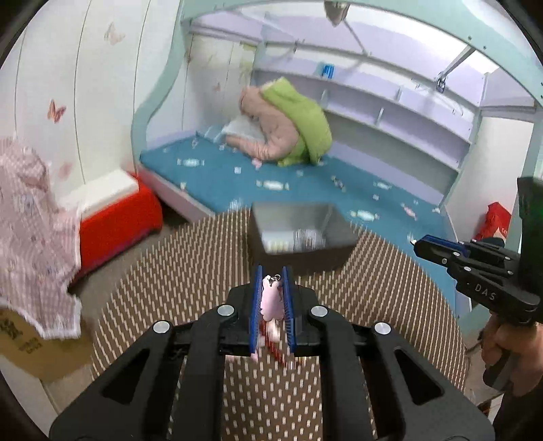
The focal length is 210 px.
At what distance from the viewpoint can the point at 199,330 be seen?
0.204ft

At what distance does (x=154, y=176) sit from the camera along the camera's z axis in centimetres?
104.4

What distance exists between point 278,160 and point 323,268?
109.5cm

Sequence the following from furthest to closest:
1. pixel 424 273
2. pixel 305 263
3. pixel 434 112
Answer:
1. pixel 434 112
2. pixel 424 273
3. pixel 305 263

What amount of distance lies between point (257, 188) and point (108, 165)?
0.970m

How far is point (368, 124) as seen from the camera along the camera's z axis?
1.271 m

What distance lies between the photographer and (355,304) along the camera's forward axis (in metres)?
0.269

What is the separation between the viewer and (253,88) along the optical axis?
48.09 inches

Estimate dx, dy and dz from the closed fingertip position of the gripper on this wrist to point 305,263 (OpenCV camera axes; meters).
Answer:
(0.047, 0.026, 0.145)

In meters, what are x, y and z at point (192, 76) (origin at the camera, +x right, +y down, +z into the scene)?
(-0.565, -1.020, 1.159)

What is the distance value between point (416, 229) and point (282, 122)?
3.335ft

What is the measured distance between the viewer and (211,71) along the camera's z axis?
1255 mm

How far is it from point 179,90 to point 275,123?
734 mm

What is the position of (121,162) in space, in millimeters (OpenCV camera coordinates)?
(-972, -364, 1053)

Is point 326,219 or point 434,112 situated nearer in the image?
point 326,219

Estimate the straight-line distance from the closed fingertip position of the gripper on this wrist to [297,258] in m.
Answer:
0.137

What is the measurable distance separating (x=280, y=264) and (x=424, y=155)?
61.58 inches

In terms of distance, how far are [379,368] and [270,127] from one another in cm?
130.4

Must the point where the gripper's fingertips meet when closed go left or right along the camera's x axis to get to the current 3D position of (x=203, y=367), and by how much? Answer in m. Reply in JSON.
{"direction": "left", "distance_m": 0.020}

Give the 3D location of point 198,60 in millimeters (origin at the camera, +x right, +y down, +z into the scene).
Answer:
(-527, -1134, 1100)

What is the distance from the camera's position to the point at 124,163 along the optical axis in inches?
42.26

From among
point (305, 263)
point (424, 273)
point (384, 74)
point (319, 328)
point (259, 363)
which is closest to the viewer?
point (319, 328)

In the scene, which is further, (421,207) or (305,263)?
(421,207)

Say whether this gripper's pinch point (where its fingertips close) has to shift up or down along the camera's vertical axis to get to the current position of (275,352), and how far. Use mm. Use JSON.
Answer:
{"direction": "down", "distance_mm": 115}

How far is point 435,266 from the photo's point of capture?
0.747 metres

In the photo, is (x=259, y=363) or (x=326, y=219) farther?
(x=326, y=219)

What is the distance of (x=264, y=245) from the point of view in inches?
9.53
